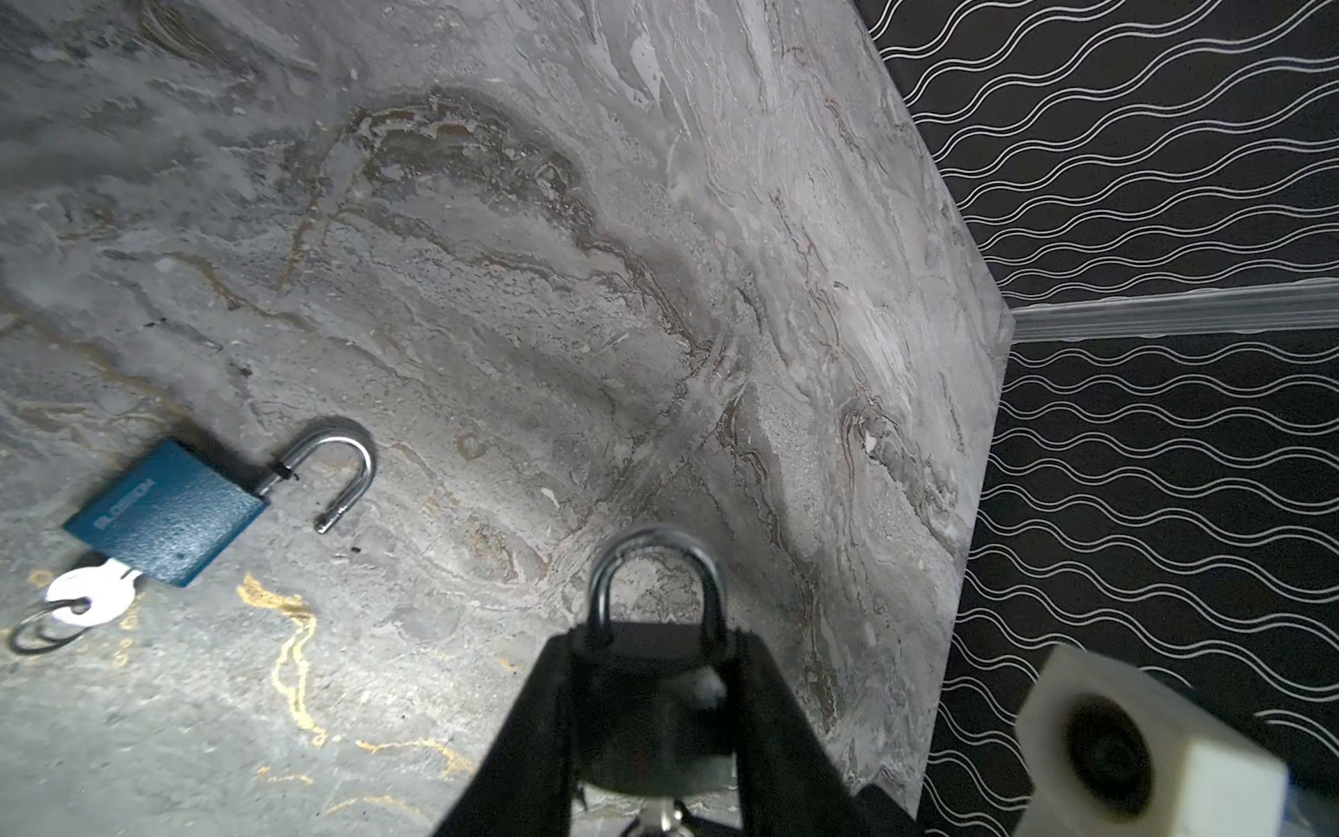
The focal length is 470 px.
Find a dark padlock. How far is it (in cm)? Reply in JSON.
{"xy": [653, 727], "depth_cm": 7.8}
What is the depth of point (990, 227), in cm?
60.5
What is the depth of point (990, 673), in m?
0.57
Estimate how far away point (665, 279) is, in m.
0.30
